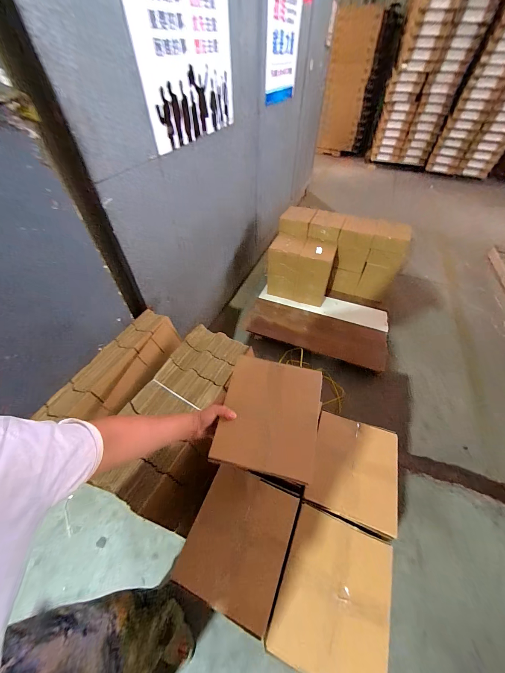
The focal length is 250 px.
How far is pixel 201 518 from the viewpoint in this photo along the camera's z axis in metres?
0.654

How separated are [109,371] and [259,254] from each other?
72.93 inches

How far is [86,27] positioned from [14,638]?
1.437 m

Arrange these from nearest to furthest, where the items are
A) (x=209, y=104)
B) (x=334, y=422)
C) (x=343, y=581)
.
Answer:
1. (x=343, y=581)
2. (x=334, y=422)
3. (x=209, y=104)

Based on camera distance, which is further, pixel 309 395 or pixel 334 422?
pixel 334 422

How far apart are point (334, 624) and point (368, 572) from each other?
0.411 feet

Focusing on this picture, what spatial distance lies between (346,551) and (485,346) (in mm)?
2257

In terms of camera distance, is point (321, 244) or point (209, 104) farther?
point (321, 244)

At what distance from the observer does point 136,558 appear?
3.210 ft

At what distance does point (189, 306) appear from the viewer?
5.661ft

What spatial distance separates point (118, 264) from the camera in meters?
1.029

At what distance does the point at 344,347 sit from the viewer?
175.2 cm

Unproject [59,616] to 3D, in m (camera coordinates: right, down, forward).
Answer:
(-0.355, 0.515, 0.455)

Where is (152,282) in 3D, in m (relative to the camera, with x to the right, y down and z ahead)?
(-0.526, -0.287, 1.306)

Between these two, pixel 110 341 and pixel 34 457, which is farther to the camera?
pixel 110 341

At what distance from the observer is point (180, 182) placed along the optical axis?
1.230 m

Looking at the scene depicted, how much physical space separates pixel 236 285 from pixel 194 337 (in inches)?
50.96

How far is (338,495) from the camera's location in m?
0.662

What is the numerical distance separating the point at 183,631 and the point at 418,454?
1418mm

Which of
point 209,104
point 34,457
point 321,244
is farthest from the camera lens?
point 321,244

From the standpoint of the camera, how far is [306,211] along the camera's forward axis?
1939mm

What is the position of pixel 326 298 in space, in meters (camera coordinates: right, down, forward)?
(0.634, -0.325, 2.133)

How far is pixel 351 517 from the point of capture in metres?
0.633
